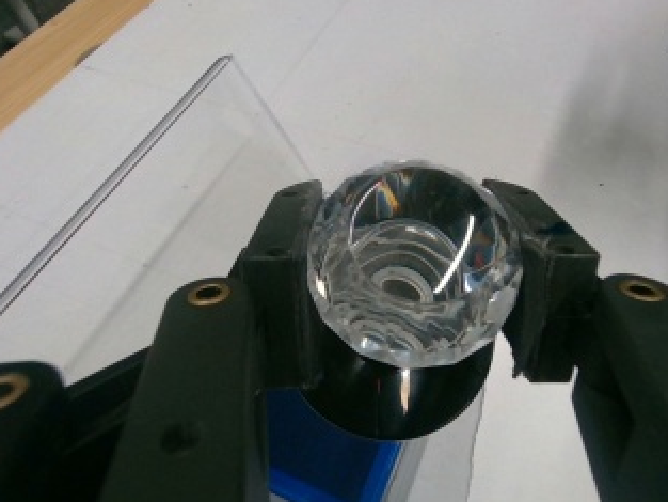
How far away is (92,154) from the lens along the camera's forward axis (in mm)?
305

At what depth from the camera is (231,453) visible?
0.051 m

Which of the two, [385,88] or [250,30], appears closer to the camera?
[385,88]

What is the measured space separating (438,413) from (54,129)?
32.5 cm

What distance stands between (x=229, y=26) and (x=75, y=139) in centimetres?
14.1

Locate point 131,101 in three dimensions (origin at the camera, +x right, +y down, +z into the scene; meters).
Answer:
(-0.137, -0.102, 0.329)

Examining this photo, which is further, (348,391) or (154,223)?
(154,223)

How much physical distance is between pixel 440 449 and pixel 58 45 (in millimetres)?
419

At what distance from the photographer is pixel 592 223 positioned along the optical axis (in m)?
0.235

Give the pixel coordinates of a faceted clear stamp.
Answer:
(415,270)

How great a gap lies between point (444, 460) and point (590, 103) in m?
0.233

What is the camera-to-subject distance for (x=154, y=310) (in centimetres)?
24.1

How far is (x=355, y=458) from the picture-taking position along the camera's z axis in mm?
179

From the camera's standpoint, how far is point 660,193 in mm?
239

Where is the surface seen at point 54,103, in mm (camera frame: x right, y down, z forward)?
(-191, -101, 336)

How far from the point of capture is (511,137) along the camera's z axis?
272 mm

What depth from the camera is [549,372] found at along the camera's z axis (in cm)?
8.5

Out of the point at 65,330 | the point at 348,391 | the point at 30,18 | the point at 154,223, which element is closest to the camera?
the point at 348,391
